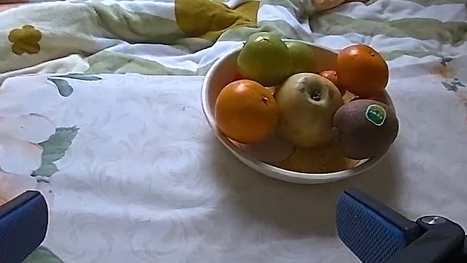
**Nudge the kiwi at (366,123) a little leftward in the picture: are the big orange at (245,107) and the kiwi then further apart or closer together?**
closer together

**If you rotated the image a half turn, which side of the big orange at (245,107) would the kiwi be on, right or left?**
left

